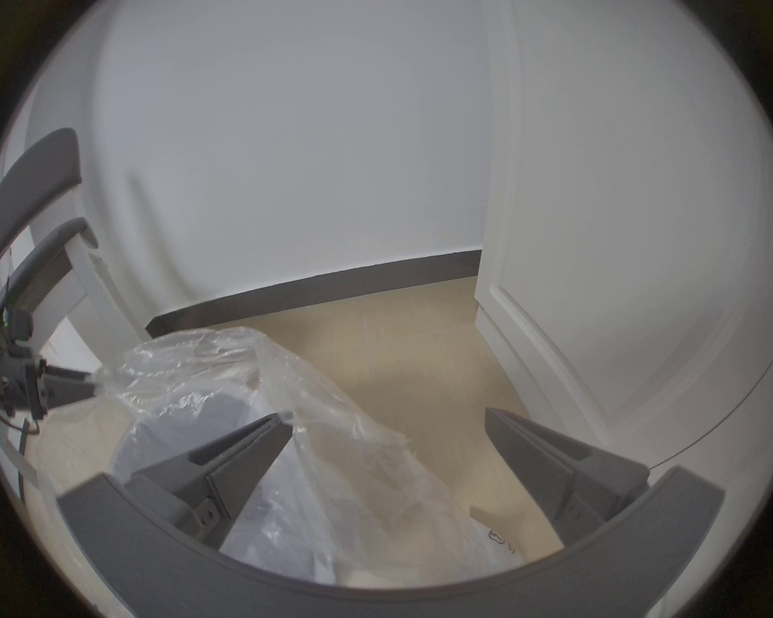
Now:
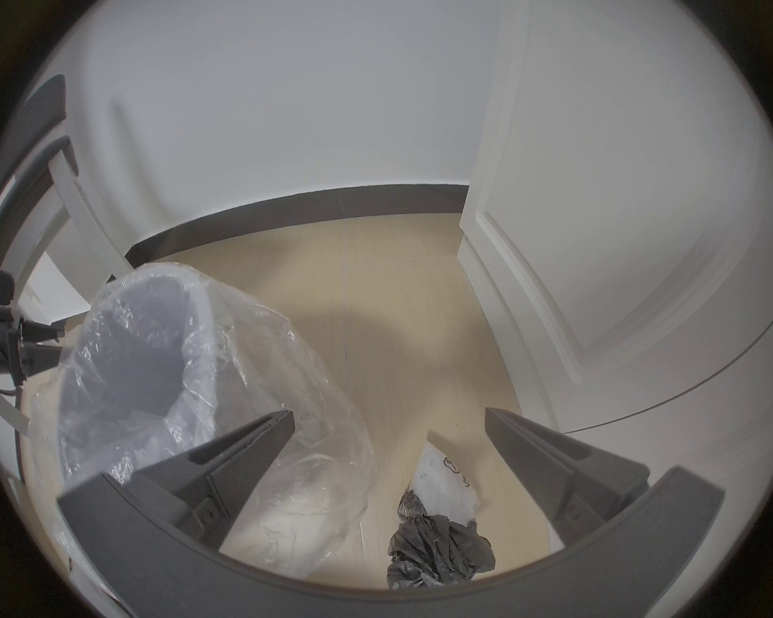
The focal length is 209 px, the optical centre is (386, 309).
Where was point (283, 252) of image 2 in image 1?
[306, 333]
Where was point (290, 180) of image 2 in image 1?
[307, 263]
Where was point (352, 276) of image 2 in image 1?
[377, 357]
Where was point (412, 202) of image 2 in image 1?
[424, 274]
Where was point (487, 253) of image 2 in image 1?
[506, 325]
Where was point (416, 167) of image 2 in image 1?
[425, 241]
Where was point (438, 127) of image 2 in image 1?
[441, 201]
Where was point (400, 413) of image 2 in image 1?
[440, 493]
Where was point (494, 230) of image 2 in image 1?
[511, 304]
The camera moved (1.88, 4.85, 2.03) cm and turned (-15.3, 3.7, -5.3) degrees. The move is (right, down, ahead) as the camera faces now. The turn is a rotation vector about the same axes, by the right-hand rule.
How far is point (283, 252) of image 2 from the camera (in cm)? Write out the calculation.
In image 1: (306, 333)
Lens distortion: too large to triangulate
Depth by eye ≈ 48.3 cm
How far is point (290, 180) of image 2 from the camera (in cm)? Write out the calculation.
In image 1: (307, 263)
Lens distortion: too large to triangulate
Depth by eye ≈ 44.8 cm
